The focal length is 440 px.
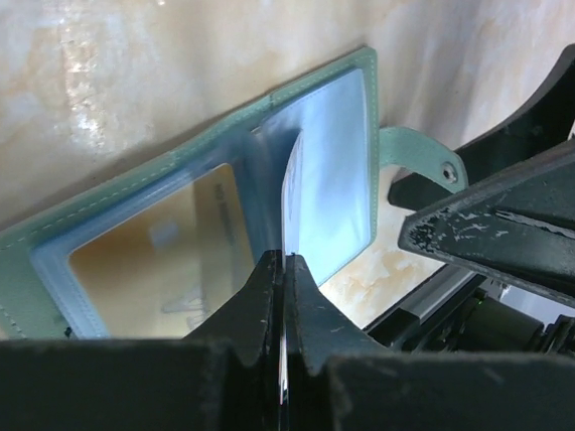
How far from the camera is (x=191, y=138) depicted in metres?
0.134

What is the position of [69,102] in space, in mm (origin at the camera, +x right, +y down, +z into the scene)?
(-53, -28, 105)

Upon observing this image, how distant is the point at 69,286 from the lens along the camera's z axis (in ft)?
0.390

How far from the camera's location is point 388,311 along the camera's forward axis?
0.312 metres

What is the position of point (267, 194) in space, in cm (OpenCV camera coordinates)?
(-0.8, -0.8, 16.4)

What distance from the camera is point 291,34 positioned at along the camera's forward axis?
0.484 ft

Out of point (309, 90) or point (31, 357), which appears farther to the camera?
point (309, 90)

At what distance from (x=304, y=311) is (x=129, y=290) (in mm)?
67

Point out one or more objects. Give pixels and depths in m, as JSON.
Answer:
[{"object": "pale credit card", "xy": [292, 184], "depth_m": 0.166}]

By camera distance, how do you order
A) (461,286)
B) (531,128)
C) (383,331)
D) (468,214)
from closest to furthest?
(468,214) < (531,128) < (383,331) < (461,286)

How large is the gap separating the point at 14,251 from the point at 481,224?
149mm

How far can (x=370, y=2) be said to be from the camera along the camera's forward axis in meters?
0.170

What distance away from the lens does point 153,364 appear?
0.033m

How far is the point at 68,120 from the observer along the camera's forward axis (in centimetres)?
10.7

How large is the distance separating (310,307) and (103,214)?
0.208 ft

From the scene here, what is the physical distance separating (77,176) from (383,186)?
0.517ft

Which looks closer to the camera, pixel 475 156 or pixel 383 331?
pixel 475 156

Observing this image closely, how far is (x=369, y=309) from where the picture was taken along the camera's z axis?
0.906ft
